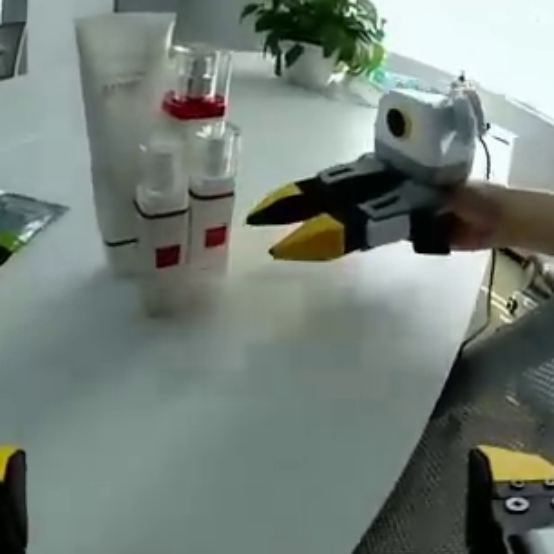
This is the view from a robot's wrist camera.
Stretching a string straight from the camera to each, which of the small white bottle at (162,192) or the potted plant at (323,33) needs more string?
The potted plant.
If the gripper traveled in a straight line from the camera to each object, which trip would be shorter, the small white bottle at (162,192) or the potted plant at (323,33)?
The small white bottle.
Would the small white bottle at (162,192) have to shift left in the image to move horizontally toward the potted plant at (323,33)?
No.
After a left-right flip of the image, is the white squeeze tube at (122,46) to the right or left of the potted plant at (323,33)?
Right.
